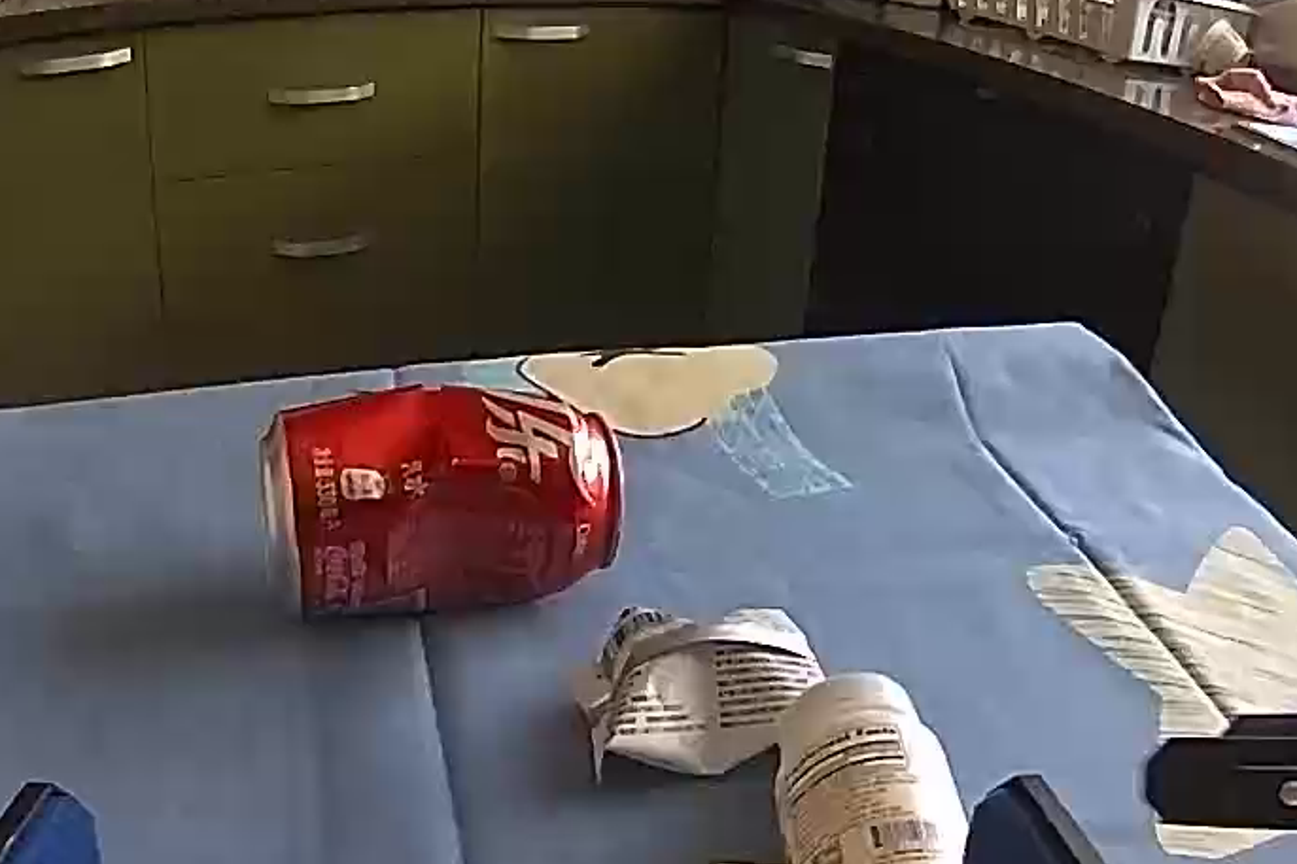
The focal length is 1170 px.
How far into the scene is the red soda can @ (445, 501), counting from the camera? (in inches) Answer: 13.9 in
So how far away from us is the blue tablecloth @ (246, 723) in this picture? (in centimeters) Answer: 33.8 cm
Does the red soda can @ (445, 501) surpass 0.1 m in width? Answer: no
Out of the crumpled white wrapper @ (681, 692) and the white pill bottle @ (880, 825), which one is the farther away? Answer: the crumpled white wrapper
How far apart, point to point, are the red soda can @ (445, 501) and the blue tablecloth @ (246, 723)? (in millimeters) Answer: 90 mm
